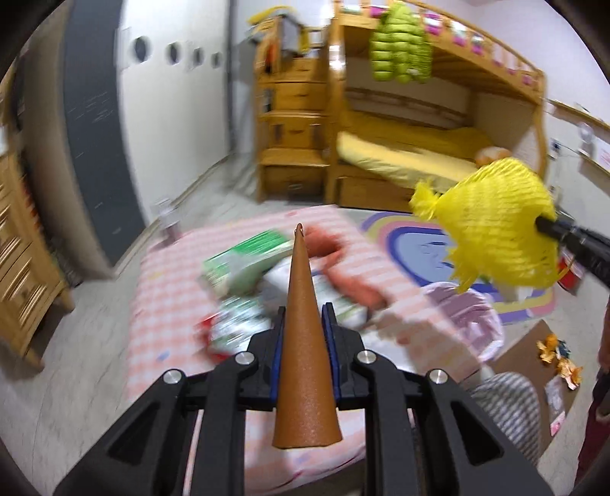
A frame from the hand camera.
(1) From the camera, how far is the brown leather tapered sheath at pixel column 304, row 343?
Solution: Roughly 3.2 inches
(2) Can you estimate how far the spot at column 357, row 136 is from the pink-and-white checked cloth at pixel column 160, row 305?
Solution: Roughly 76.0 inches
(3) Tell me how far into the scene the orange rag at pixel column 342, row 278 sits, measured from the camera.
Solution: Roughly 10.8 inches
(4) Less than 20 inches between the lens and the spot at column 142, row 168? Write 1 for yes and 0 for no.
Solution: 0
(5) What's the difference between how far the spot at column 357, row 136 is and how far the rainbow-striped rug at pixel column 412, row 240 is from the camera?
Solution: Roughly 21.3 inches
